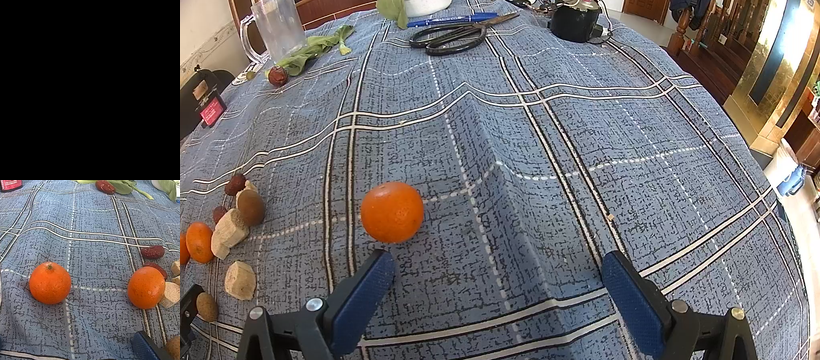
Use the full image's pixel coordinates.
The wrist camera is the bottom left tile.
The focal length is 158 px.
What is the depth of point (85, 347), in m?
0.10
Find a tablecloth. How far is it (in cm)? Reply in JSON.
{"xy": [69, 221], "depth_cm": 20.3}
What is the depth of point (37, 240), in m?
0.17
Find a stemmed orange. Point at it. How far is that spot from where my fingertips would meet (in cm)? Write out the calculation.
Where the fingertips would meet: at (66, 327), depth: about 13.1 cm
Stemmed orange: at (49, 283), depth: about 11.1 cm
Ahead = object depth - fingertip depth = 11.1 - 13.1 = -2.0 cm
Right of the fingertips: about -1.2 cm
Down from the fingertips: about -3.7 cm
Straight-line distance = sqrt(ahead^2 + right^2 + down^2) = sqrt((-2.0)^2 + (-1.2)^2 + (-3.7)^2) = 4.4 cm
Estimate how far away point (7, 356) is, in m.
0.10
